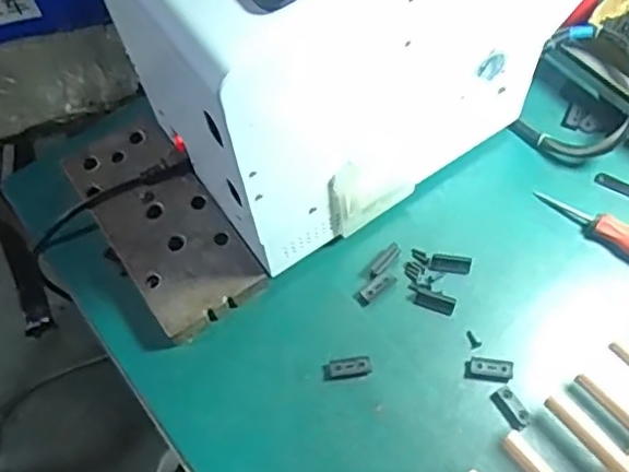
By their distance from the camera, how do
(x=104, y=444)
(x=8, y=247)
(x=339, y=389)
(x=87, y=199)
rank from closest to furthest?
(x=339, y=389) < (x=87, y=199) < (x=104, y=444) < (x=8, y=247)

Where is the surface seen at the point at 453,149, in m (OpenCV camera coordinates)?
(0.132, -0.082, 0.636)

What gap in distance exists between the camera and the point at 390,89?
19.00 inches

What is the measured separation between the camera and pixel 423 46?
0.473 metres

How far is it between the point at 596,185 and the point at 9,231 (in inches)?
56.91

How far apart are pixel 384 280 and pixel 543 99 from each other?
262 mm

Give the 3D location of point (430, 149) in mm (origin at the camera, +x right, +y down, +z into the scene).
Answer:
(104, -78, 602)

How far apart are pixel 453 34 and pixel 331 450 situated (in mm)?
341

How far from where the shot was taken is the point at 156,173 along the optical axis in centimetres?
65.0

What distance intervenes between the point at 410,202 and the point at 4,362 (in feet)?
3.980

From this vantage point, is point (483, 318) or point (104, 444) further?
point (104, 444)

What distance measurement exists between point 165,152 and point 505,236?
33.8 cm

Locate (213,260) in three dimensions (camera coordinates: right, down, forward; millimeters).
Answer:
(-91, 22, 605)

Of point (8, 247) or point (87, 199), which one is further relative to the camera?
point (8, 247)

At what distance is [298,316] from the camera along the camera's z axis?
23.87 inches

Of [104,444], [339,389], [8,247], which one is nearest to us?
[339,389]

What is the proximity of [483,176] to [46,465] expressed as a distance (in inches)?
45.59

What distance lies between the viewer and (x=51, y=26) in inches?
42.38

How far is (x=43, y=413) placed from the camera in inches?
56.98

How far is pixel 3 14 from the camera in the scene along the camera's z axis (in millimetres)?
1021

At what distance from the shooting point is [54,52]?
1052 millimetres

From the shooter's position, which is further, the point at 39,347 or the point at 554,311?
the point at 39,347

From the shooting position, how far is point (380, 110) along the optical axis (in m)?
0.499
